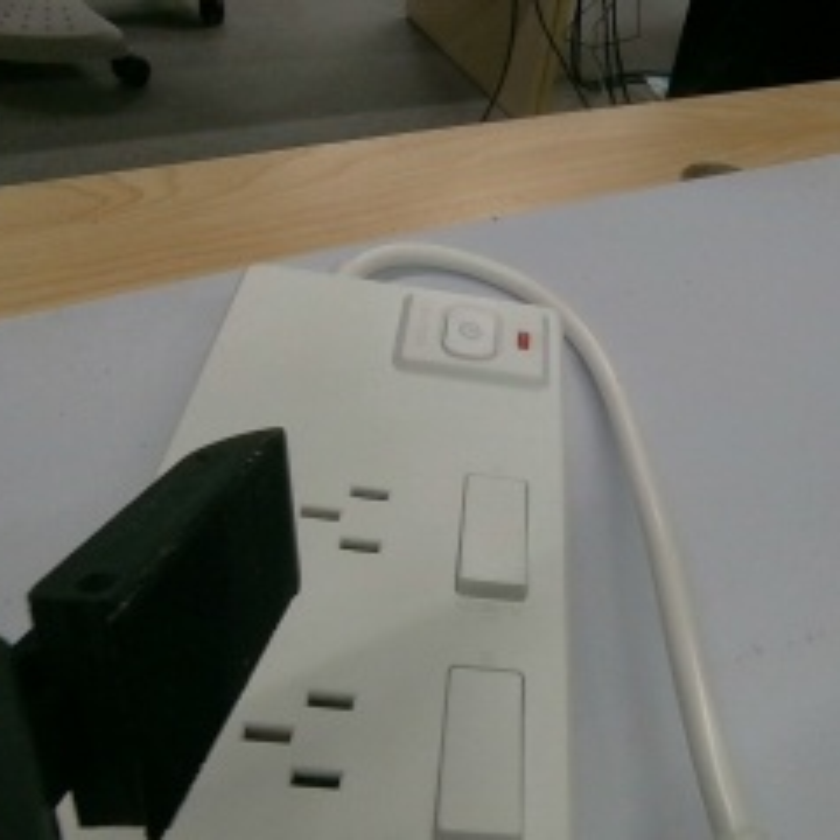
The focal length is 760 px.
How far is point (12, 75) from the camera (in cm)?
147.1
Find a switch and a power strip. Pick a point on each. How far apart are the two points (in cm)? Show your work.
Switch: pixel (488, 729), depth ≈ 13.0 cm
Power strip: pixel (393, 733), depth ≈ 12.7 cm
Difference across the image ≈ 1.6 cm
Depth difference = 13.0 − 12.7 = 0.3 cm
Straight-line distance = √(difference across the image² + depth difference²) = √(1.6² + 0.3²) = 1.6 cm
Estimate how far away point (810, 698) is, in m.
0.173
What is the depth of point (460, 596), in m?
0.146
